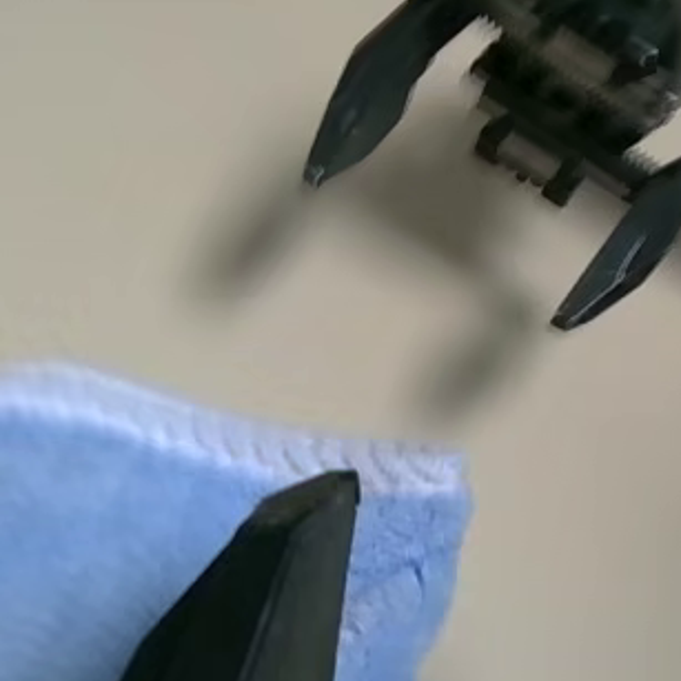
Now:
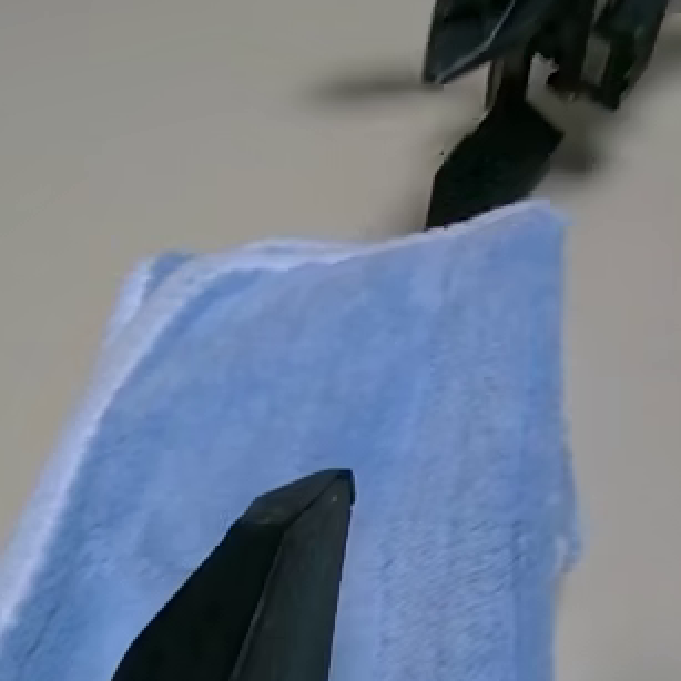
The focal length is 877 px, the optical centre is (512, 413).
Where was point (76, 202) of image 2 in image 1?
out of view
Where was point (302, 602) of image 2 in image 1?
on the gripper
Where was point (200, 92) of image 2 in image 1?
out of view
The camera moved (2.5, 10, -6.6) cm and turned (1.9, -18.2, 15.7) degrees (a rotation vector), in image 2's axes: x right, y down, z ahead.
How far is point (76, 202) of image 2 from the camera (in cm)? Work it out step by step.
Same point in image 1: out of view, so can't triangulate
Depth ≈ 29.6 cm
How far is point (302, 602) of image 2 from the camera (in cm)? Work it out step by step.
Same point in image 1: it moves with the camera, so can't triangulate
Depth ≈ 9.5 cm
